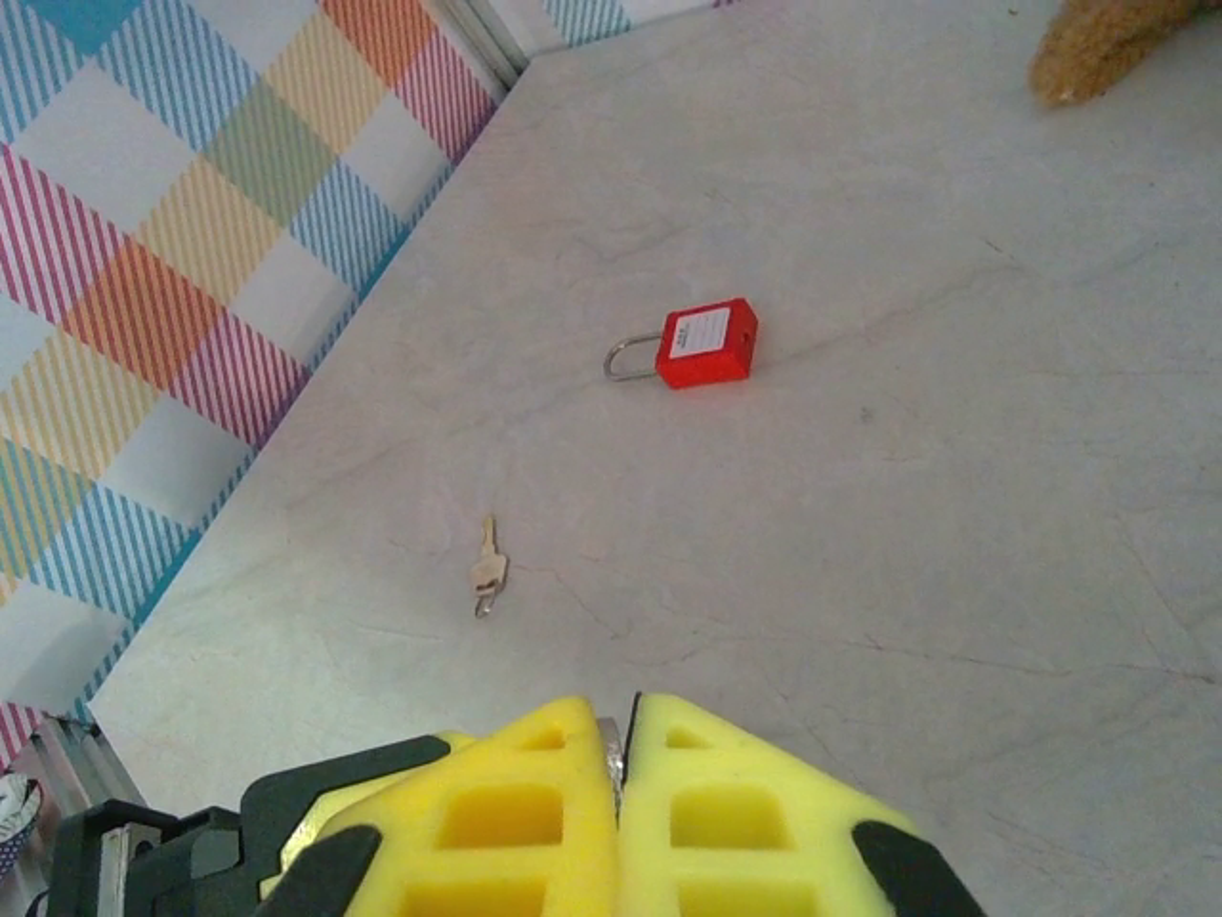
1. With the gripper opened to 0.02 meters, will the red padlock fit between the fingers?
no
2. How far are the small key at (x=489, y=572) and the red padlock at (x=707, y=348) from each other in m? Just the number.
0.165
